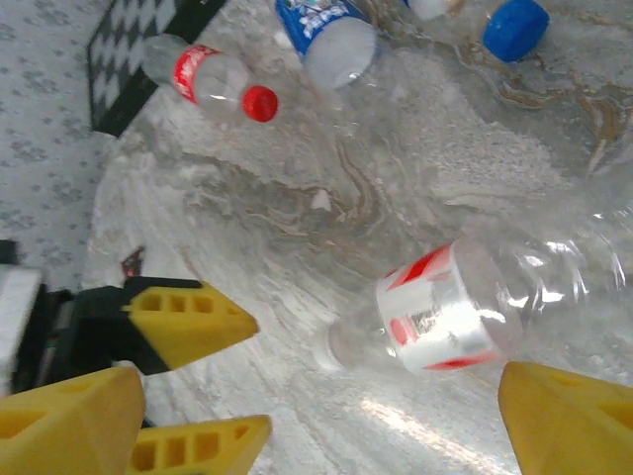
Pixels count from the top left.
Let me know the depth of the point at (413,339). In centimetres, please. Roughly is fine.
19 cm
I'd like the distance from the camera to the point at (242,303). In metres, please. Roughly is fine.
0.38 m
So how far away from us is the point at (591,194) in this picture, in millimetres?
203 mm
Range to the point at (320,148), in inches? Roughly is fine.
13 in
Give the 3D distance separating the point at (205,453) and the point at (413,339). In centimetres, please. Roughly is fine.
11 cm
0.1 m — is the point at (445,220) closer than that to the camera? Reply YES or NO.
NO
